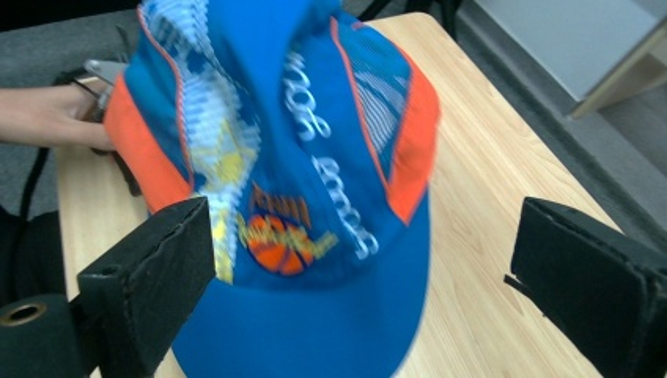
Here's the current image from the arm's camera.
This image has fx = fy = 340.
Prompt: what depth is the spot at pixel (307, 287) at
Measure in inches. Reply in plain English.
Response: The distance between the lens and the spot at pixel (307, 287) is 6.3 inches.

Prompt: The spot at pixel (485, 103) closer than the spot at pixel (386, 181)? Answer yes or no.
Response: no

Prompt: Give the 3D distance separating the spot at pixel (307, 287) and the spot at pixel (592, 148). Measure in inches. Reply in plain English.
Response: The vector from the spot at pixel (307, 287) to the spot at pixel (592, 148) has a length of 59.7 inches.

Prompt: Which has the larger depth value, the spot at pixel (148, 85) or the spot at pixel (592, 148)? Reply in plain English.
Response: Of the spot at pixel (148, 85) and the spot at pixel (592, 148), the one sitting further away is the spot at pixel (592, 148).

